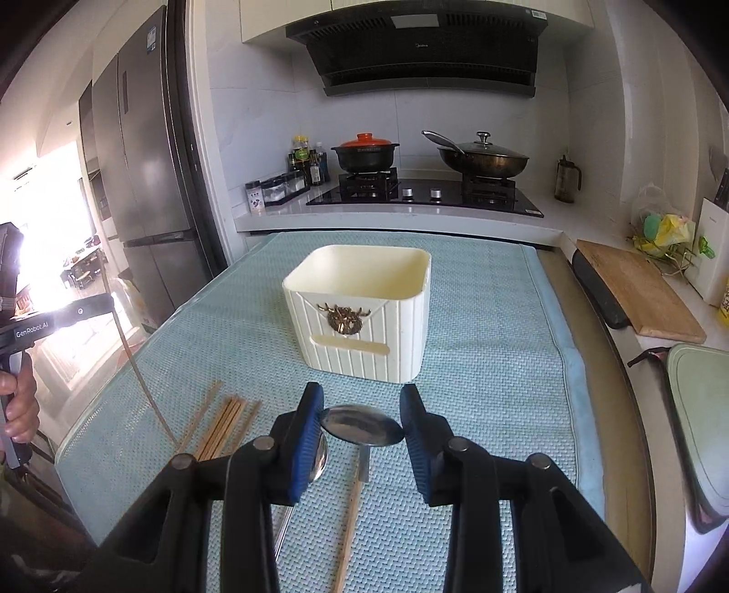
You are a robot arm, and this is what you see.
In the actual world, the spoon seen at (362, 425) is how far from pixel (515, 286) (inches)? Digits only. 19.3
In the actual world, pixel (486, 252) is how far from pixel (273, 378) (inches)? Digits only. 20.8
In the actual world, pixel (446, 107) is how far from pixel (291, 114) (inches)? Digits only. 27.4
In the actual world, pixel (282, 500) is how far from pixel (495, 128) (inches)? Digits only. 51.4
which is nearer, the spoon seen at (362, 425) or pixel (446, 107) spoon seen at (362, 425)
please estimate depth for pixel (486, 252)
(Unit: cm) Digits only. 59.6
